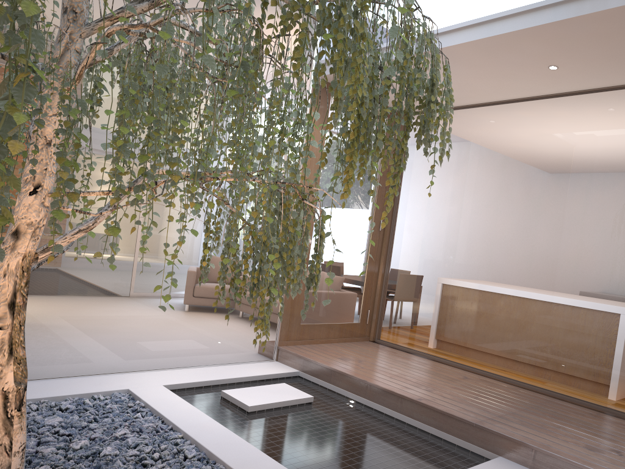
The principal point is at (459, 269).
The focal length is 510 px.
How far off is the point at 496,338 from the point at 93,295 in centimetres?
307

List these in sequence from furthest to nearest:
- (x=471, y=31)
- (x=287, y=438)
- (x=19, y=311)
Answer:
(x=471, y=31) > (x=287, y=438) > (x=19, y=311)

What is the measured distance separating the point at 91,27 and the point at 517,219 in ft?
11.1

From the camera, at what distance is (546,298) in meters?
4.23

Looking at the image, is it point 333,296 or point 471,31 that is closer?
point 471,31

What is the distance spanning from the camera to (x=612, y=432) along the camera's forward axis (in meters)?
3.34

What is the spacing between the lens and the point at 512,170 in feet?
14.9

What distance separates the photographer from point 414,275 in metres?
5.23

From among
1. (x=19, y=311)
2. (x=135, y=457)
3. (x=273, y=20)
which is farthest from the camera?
(x=273, y=20)

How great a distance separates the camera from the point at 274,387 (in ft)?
12.7

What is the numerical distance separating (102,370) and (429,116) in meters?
3.32

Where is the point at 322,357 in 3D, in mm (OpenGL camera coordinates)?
(-1154, -767, -4462)

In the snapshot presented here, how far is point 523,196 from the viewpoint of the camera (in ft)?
14.6

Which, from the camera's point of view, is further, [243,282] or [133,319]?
[133,319]

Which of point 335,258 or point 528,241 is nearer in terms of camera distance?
point 528,241

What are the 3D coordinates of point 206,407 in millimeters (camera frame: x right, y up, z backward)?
(-1653, -919, -3424)

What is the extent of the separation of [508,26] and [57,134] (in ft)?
9.22

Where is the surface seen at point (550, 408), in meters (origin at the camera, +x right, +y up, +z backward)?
(0.69, -1.01, -3.72)

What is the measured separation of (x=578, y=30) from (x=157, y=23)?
2485 mm

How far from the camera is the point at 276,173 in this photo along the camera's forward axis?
1.46 m

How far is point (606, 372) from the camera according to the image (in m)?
3.85

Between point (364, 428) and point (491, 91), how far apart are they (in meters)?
2.93

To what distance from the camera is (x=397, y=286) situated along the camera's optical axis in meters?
5.39
